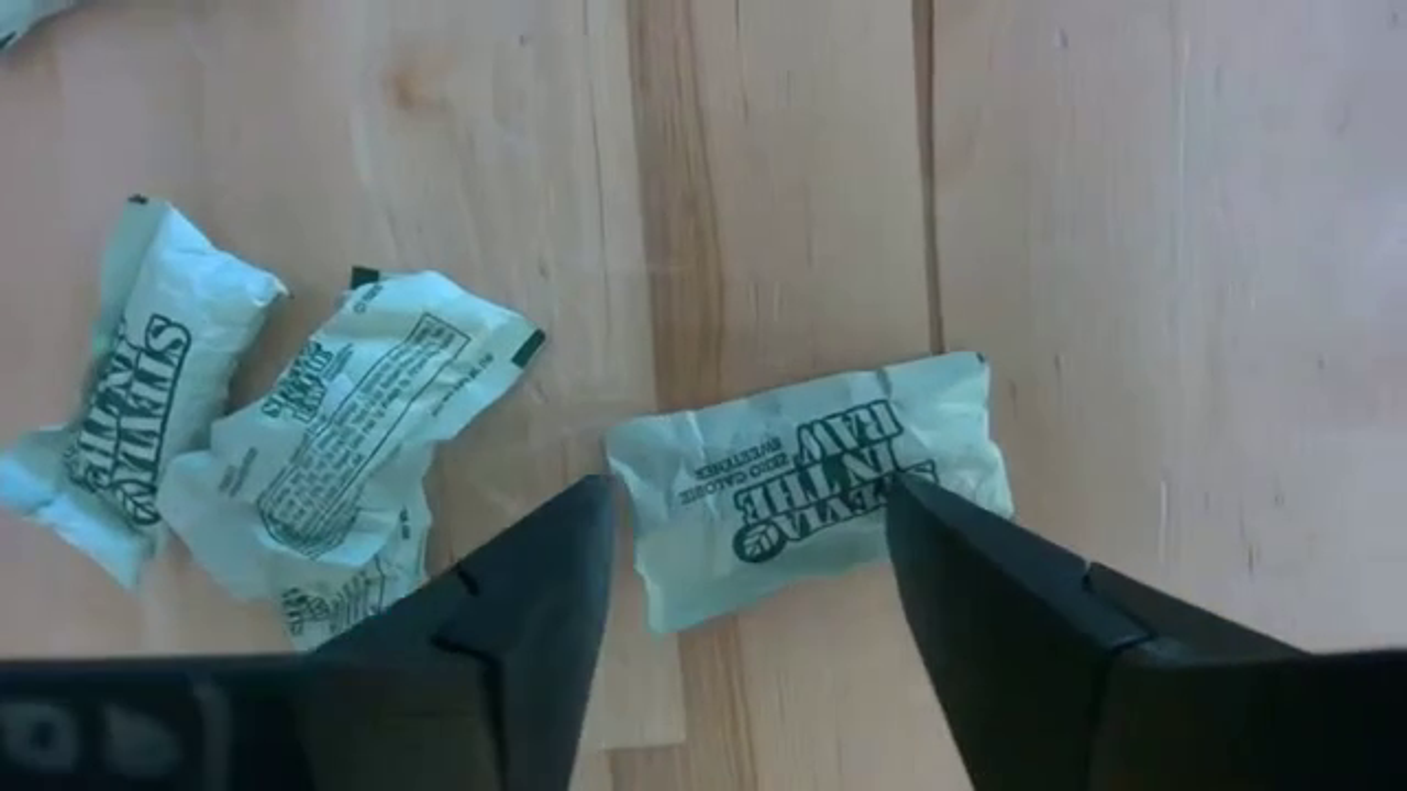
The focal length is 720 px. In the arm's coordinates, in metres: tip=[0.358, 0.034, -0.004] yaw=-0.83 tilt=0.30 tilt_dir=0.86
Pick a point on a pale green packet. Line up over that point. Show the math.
Pale green packet: pixel (755, 473)
Spot straight below the gripper: (767, 515)
Gap right in the image ≈ -0.002 m
Gap up in the image ≈ 0.007 m
Image right, in the arm's axes = (cos(yaw), sin(yaw)) = (cos(-0.83), sin(-0.83)) = (0.675, -0.738)
Image up, in the arm's axes = (-sin(yaw), cos(yaw)) = (0.738, 0.675)
Move = gap right × image right + gap up × image up = -0.002 × (0.675, -0.738) + 0.007 × (0.738, 0.675) = (0.004, 0.006) m
Target = tip + move = (0.358, 0.034) + (0.004, 0.006) = (0.362, 0.040) m
Distance to move = √(0.004² + 0.006²) = 0.007 m
Lined up before the move (within 0.02 m)? 0.007 < 0.02, so yes
